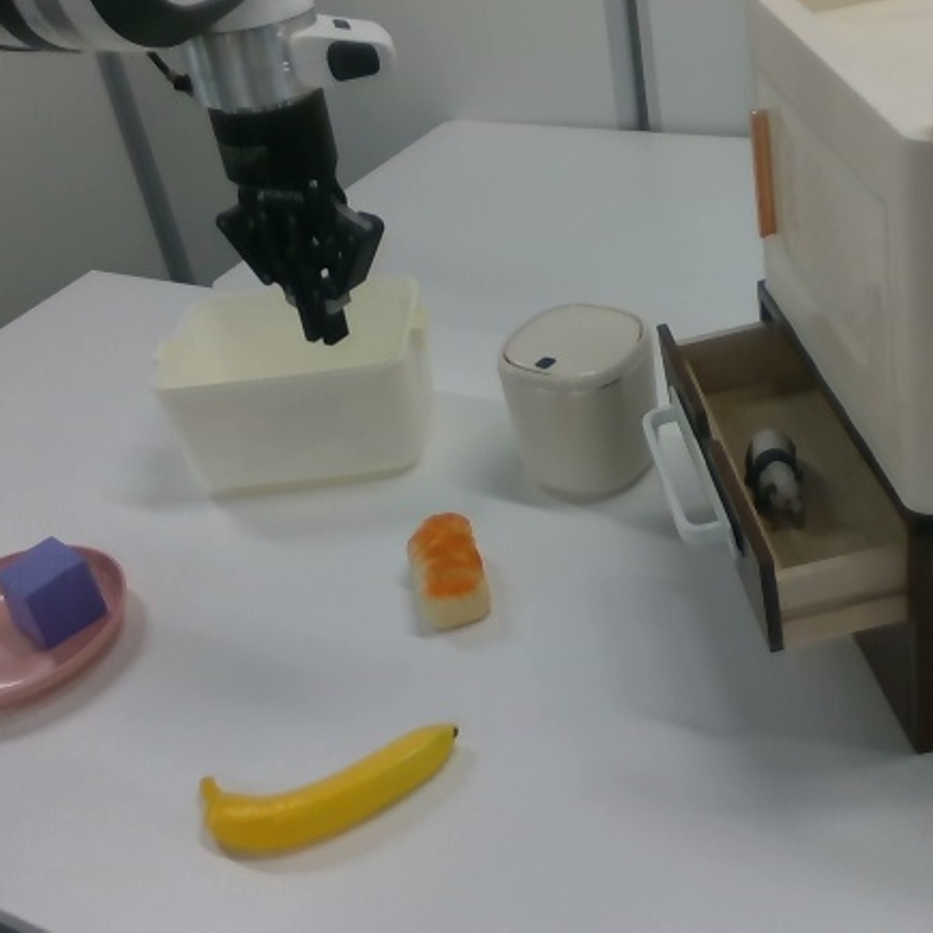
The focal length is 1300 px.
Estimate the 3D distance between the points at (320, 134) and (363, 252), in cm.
8.2
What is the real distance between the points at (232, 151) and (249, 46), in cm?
7.5
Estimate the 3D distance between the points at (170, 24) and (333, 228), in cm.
19.6
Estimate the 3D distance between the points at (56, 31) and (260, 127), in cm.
13.6
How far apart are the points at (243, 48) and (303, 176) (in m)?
0.090
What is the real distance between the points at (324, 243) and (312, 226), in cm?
1.6
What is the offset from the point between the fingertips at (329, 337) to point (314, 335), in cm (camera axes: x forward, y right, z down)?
-0.3, -1.0, -0.1
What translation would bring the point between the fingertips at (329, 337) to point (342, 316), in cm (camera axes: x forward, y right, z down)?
-2.1, 1.3, -1.4
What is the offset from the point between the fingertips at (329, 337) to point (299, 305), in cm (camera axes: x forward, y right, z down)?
-1.9, -1.7, -2.2
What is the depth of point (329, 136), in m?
0.860
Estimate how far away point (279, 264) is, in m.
0.900
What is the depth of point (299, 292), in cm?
92.0
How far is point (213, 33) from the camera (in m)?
0.788
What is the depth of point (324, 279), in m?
0.898
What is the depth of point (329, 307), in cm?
91.3
